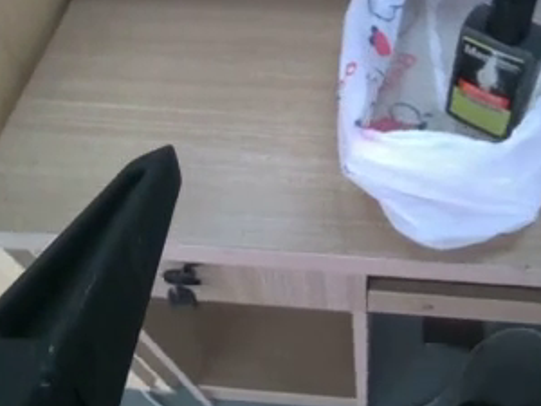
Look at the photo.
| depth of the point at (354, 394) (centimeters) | 97 |
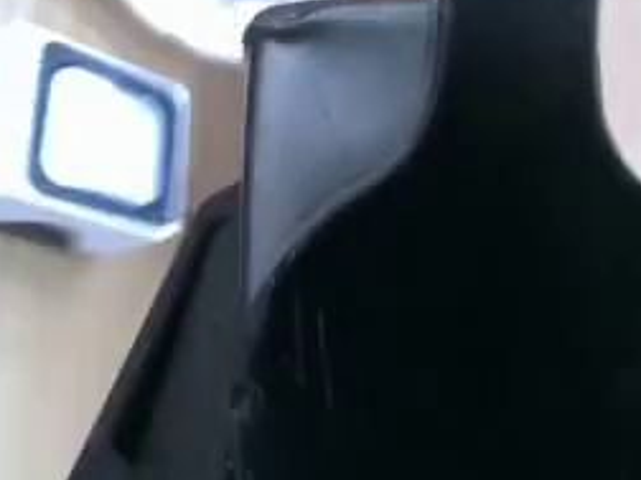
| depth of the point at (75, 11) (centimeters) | 52 |
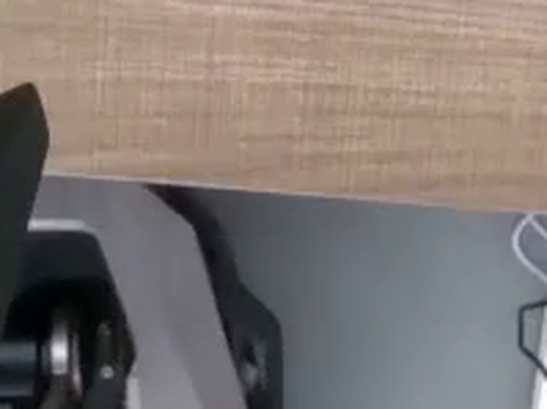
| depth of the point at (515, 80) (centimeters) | 30 |
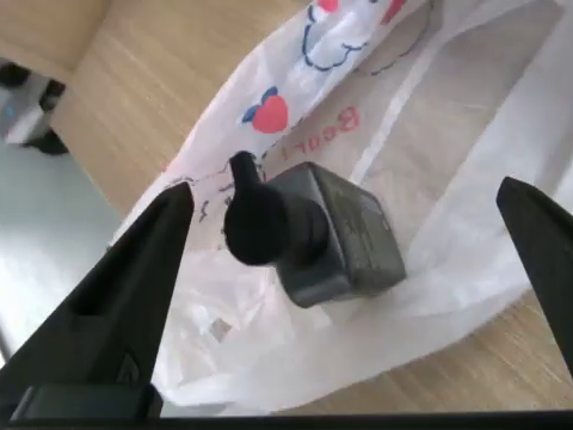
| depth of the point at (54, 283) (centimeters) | 168 |
